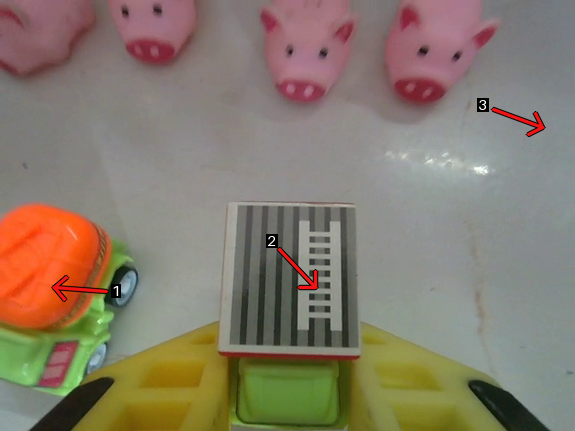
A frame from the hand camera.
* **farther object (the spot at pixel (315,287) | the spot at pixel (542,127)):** The spot at pixel (542,127)
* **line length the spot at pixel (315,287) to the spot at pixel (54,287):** 2.4 in
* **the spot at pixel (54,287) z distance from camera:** 3.2 in
